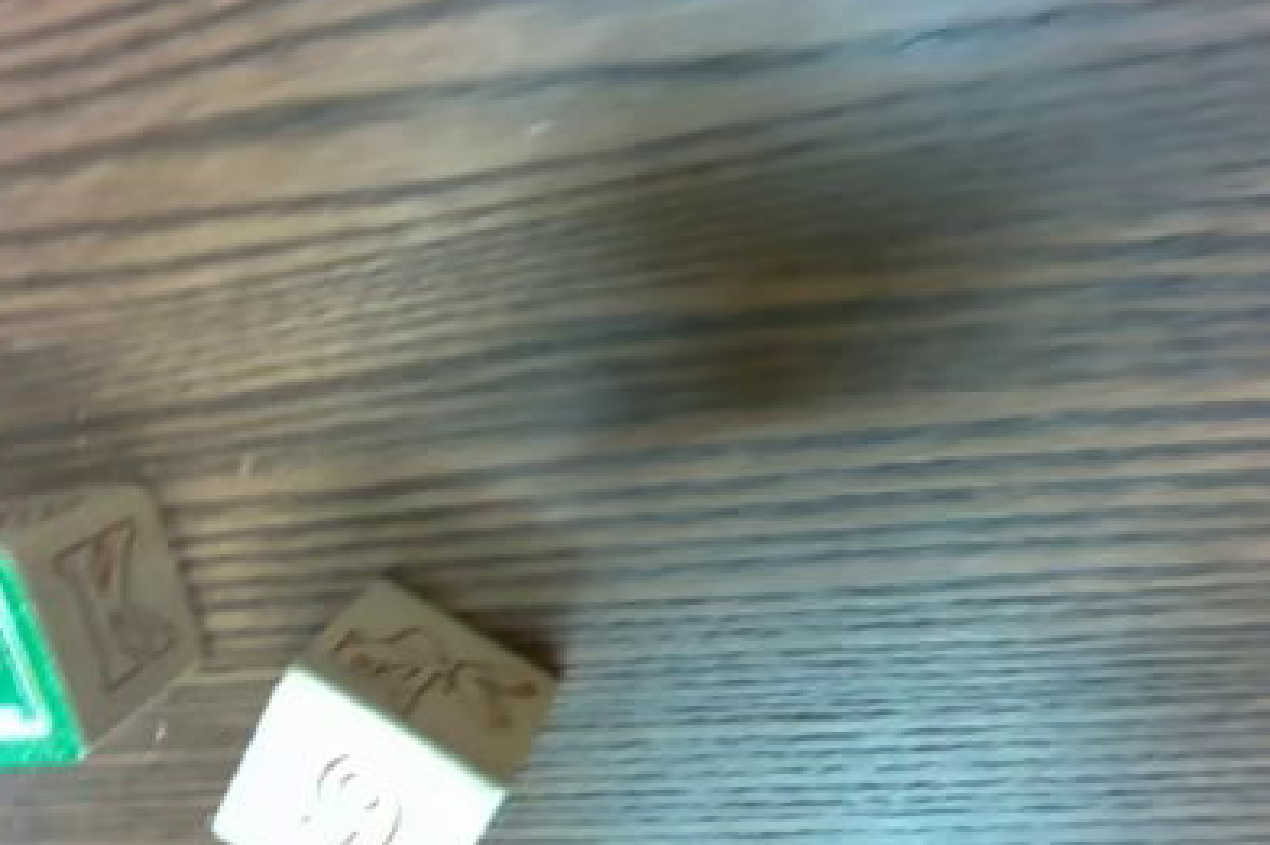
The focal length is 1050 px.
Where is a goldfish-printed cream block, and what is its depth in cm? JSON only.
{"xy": [409, 707], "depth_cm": 12.8}
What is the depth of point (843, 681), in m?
0.145
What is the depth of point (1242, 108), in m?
0.114
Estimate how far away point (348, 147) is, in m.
0.131
